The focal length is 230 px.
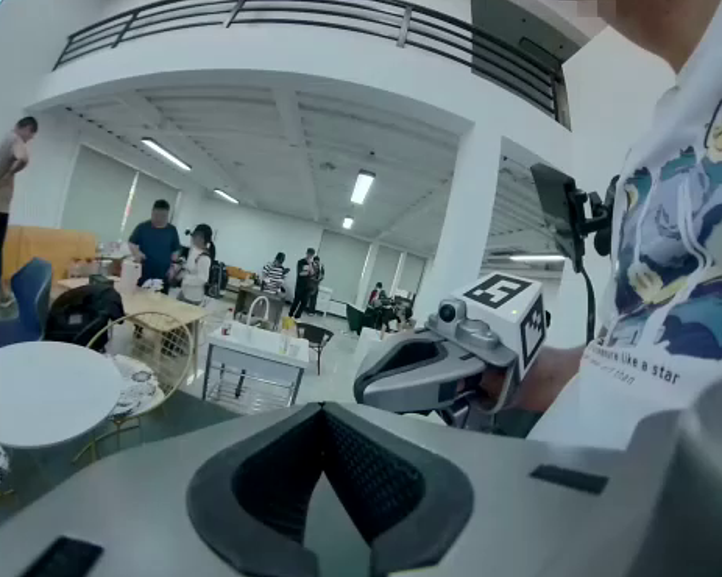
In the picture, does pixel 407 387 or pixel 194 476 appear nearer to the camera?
pixel 194 476

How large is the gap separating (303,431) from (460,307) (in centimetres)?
18.2

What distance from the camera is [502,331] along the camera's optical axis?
0.620 ft

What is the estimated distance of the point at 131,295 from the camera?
146.7cm

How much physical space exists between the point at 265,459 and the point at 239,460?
14mm

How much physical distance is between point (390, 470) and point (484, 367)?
0.478 feet

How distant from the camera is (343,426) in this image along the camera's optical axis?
0.311 feet

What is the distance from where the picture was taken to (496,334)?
0.639ft

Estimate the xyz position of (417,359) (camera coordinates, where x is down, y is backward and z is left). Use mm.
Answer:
(66, -219, -54)

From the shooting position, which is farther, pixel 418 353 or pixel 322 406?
pixel 418 353

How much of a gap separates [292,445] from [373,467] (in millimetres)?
34

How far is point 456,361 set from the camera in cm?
19.3

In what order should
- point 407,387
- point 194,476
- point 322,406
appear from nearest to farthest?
point 194,476, point 322,406, point 407,387

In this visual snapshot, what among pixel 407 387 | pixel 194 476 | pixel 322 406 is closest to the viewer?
pixel 194 476

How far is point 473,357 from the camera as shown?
7.58 inches

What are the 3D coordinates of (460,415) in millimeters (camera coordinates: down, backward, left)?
(119, -207, -98)

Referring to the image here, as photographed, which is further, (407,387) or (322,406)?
(407,387)

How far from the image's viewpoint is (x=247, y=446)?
64 mm

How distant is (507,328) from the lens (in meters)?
0.184

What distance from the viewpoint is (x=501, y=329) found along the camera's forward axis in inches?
7.50

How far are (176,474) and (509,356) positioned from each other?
218 mm

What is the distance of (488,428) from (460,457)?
22.5 cm

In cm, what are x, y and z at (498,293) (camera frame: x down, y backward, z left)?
(0.5, -21.6, -13.1)
